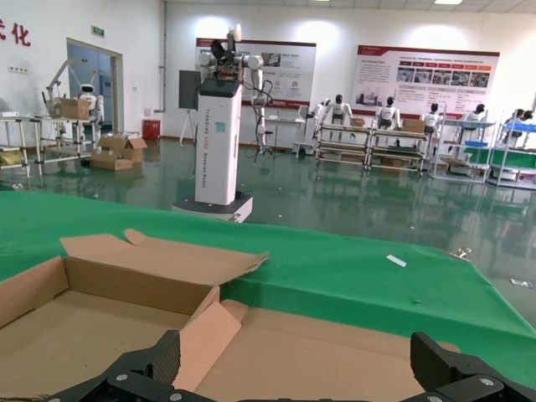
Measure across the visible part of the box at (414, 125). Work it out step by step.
True size: about 34.9 cm
Endpoints: (403, 124), (424, 127)
Size in the image = sqrt((424 - 403)^2 + (127 - 124)^2) = 21 px
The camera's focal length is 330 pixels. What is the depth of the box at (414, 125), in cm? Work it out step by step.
Depth = focal length * true size / size in the image = 330 * 34.9 / 21 = 548.4 cm
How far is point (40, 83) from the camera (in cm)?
473.2
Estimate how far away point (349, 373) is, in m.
0.368
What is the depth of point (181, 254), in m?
0.636
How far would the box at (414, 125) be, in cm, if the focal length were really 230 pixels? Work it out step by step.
Depth = focal length * true size / size in the image = 230 * 34.9 / 21 = 382.2 cm
